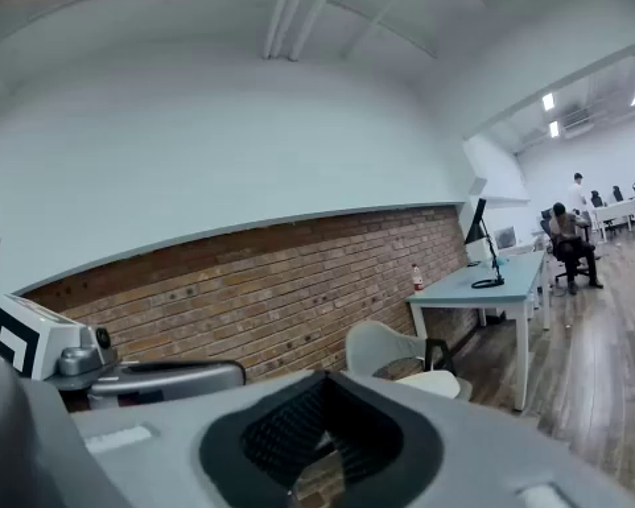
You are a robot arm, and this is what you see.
For this image, determine the depth of point (190,240). (Unit: centimeters) Roughly is fine. Reply in plain English.
The camera is separated from point (190,240) by 83 centimetres.
Point (225,161) and the chair seen at (388,343): distance in centimeters? Roughly is fine. Reply in plain English.
The direct distance between point (225,161) and the chair seen at (388,343) works out to 126 centimetres.
How distant is point (317,356) from point (321,243) in centimeters? Roughly is fine. Reply in plain English.
The distance separating point (321,243) and point (317,356) is roughly 65 centimetres.
